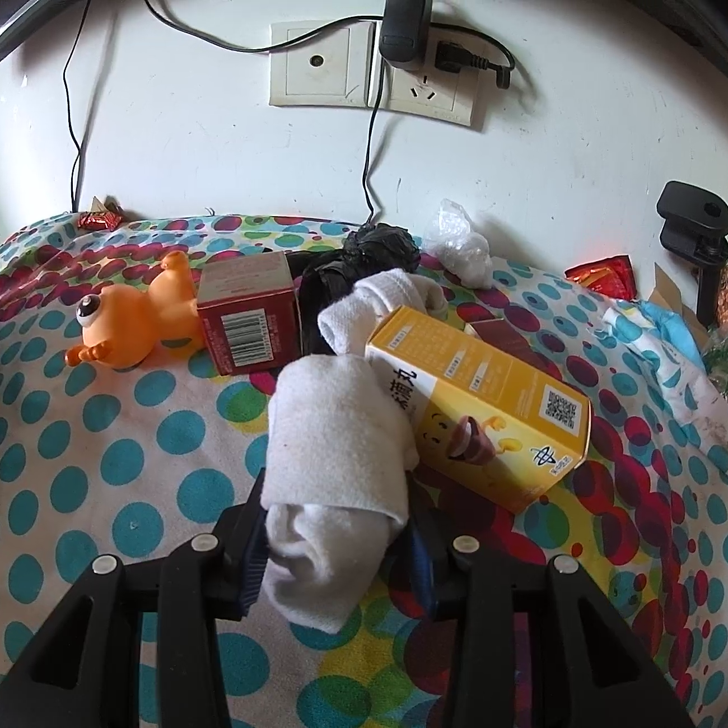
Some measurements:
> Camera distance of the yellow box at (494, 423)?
0.104 m
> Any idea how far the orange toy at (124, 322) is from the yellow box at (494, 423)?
0.166 m
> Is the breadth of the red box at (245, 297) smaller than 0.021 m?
nope
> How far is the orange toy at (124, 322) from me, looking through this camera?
0.143 m
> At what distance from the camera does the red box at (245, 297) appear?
0.140 m
